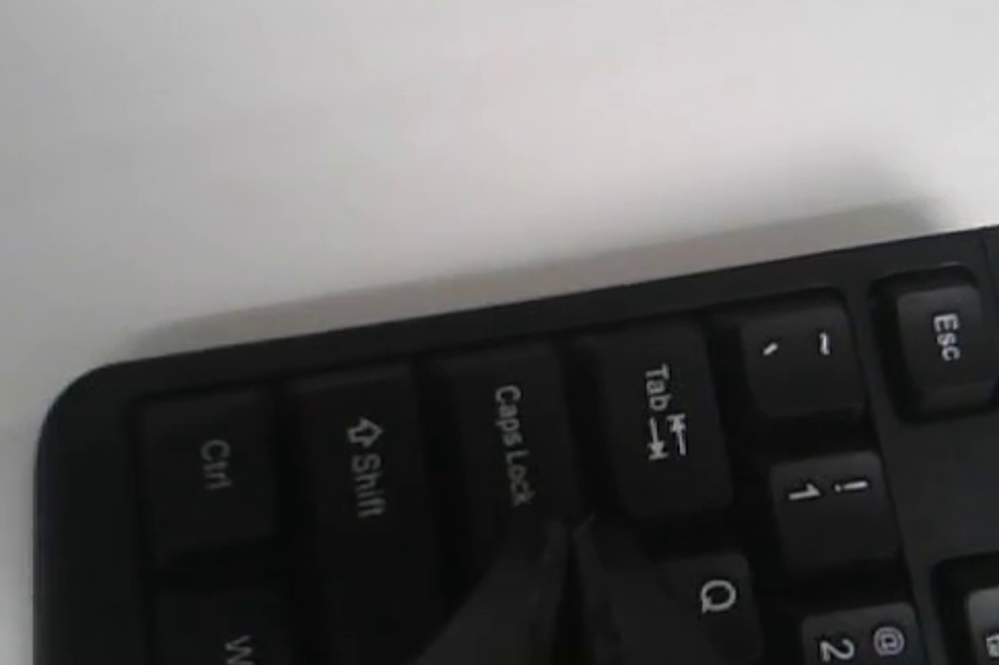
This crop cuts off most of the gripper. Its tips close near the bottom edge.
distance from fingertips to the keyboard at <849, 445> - 4.5 centimetres
